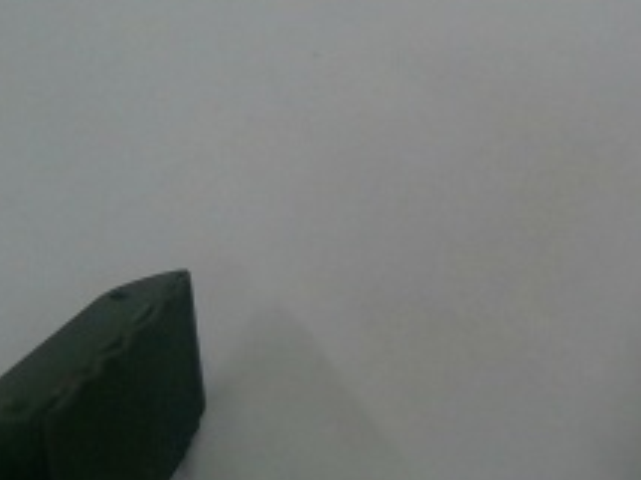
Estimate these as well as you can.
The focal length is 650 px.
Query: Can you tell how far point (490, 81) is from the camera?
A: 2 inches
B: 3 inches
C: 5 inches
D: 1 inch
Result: C
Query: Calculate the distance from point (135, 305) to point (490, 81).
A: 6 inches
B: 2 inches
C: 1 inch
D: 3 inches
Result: D
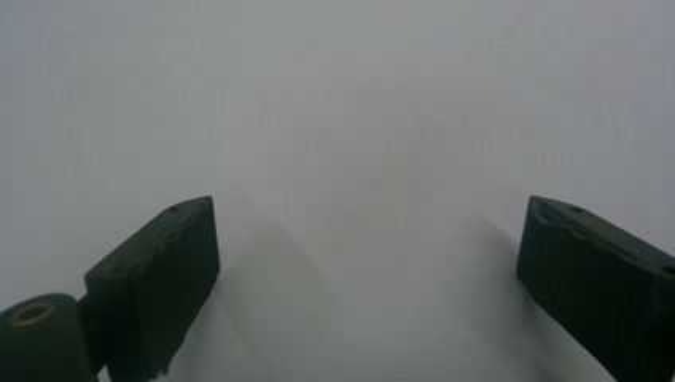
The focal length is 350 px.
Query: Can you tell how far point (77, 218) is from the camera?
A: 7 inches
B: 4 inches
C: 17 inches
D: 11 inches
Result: B
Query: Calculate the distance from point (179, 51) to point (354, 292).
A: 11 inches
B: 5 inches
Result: B
